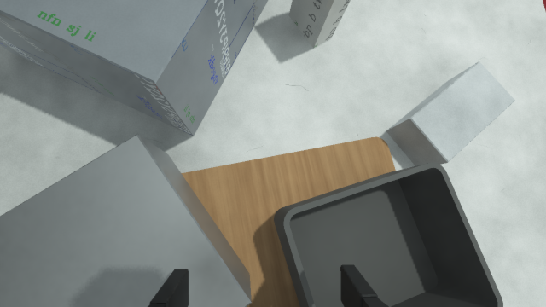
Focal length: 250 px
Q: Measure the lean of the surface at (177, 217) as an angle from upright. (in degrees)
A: approx. 90 deg
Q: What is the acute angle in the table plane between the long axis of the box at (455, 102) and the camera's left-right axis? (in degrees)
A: approx. 38 deg
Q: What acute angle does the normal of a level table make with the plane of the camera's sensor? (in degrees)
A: approx. 77 deg
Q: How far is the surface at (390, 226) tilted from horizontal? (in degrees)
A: approx. 0 deg
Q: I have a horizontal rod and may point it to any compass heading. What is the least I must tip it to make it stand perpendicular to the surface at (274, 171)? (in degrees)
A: approx. 90 deg
